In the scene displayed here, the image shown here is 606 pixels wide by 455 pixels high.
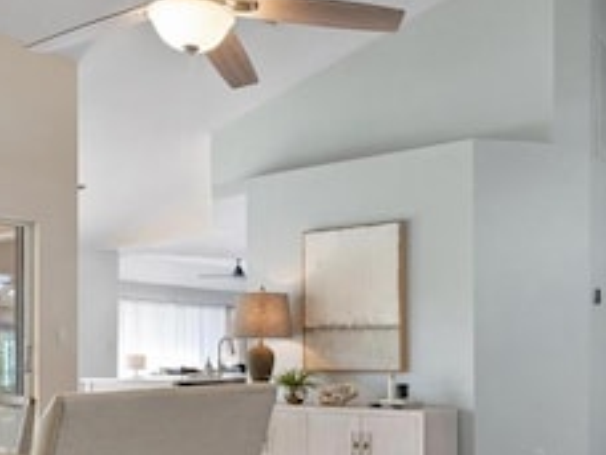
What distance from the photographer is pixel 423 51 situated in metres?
5.72

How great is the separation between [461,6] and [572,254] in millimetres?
1817

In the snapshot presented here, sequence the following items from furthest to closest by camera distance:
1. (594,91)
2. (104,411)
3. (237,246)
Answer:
(237,246) → (594,91) → (104,411)

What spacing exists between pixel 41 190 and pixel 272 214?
1618 millimetres

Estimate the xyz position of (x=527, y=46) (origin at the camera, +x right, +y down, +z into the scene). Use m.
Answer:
(1.42, -1.10, 5.25)

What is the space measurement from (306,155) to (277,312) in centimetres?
140

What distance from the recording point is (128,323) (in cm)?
1229

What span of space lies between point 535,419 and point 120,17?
338 cm

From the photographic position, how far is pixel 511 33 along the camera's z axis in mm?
5326

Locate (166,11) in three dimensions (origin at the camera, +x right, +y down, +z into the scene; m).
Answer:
(-0.44, -0.67, 2.70)

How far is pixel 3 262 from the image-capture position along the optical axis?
5.29 meters

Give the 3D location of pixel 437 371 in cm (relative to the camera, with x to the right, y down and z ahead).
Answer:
(85, 92, 497)

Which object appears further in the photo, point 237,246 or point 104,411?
point 237,246

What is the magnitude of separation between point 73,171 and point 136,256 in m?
5.85

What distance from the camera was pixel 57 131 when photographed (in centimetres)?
545

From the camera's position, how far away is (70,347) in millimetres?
5339

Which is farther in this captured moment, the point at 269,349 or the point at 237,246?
the point at 237,246

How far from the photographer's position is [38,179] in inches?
209

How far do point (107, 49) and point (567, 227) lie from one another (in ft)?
10.6

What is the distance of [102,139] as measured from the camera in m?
6.96

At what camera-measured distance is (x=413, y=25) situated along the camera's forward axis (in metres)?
5.75

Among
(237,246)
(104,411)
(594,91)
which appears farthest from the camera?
(237,246)
